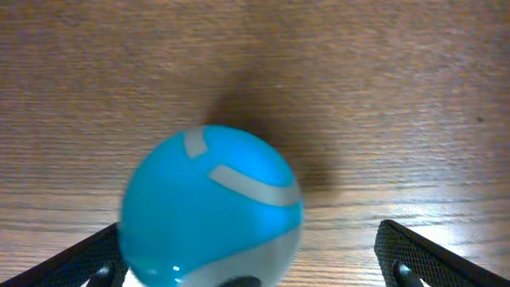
<question>Which direction, left or right, aligns the end effector with the round blue-and-grey toy?</question>
<answer>left</answer>
<question>How much higher or lower than the tool line is the round blue-and-grey toy, as seen by the wrist camera? No need to be exact.</question>
<answer>up 20 mm</answer>
